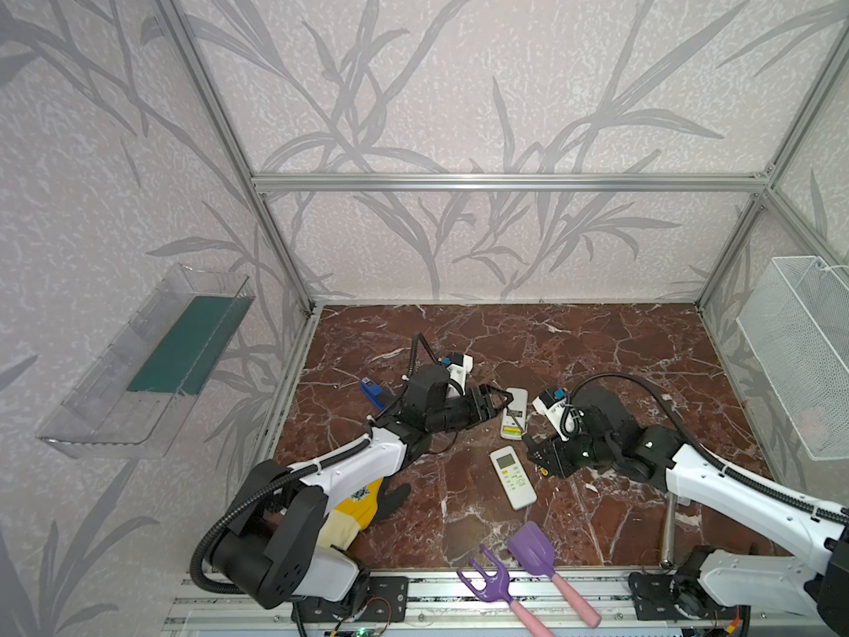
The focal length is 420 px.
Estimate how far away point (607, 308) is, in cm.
124.9
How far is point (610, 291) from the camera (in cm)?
127.6
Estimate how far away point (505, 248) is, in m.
1.149
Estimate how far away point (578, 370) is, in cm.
110.0
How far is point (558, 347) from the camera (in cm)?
114.9
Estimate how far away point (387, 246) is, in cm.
114.3
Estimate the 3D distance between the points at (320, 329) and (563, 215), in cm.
74.7
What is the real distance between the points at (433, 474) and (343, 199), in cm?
69.3
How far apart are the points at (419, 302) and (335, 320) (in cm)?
24.8
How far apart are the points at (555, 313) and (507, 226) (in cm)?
29.8
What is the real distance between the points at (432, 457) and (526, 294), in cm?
57.9
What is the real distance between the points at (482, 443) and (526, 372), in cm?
23.6
